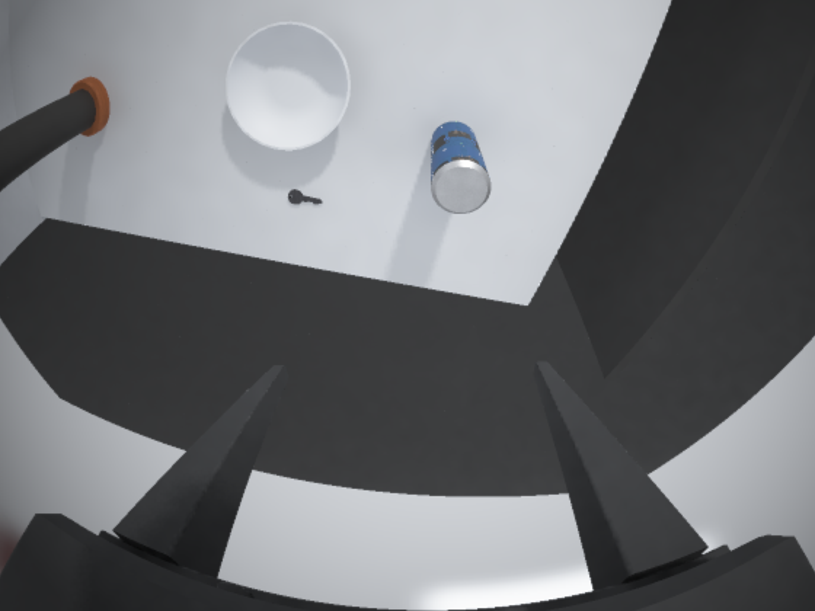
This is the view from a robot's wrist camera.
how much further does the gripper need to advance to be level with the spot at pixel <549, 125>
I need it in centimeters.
Approx. 34.8 cm.
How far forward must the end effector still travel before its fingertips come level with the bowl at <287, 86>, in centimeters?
Approx. 32.5 cm.
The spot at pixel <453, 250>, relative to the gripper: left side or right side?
Right.
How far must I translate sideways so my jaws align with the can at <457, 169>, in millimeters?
Right by 28 mm.
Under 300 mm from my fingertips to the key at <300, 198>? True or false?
False.
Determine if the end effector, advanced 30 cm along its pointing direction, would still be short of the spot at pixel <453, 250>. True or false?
True.
